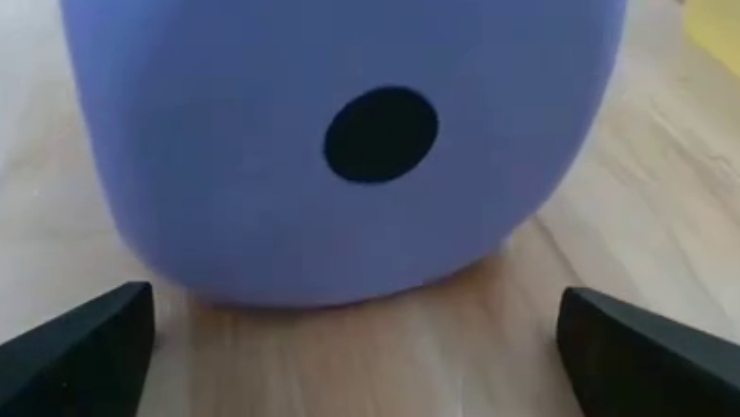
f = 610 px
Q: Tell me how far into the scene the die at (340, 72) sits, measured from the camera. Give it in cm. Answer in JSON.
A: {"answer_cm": 7.3}
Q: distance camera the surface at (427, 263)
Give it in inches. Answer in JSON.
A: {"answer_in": 4.2}
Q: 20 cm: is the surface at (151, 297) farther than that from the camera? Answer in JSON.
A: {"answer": false}
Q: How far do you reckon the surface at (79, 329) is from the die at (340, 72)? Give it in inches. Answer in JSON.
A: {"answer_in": 2.0}
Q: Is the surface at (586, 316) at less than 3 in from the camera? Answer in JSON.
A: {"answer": false}
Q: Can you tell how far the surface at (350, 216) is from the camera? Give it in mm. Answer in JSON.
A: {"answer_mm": 91}
